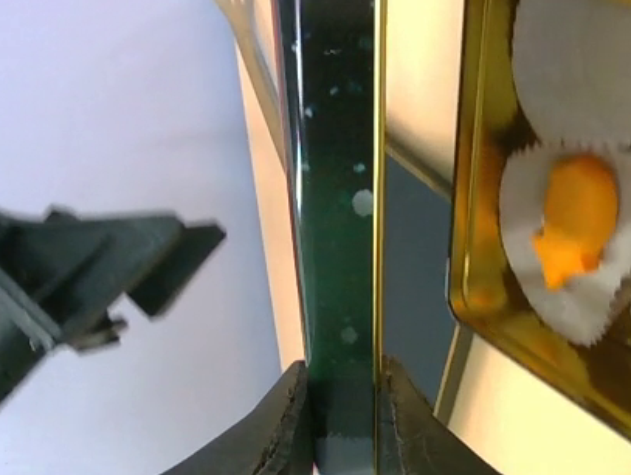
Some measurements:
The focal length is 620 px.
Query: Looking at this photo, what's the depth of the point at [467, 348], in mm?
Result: The camera is 362 millimeters from the point at [467, 348].
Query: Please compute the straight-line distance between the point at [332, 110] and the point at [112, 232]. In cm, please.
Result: About 24.6 centimeters apart.
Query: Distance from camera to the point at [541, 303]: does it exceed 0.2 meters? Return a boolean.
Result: True
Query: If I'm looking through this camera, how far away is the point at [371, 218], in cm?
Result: Estimated at 10.4 centimeters.
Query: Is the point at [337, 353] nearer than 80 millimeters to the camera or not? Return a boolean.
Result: False
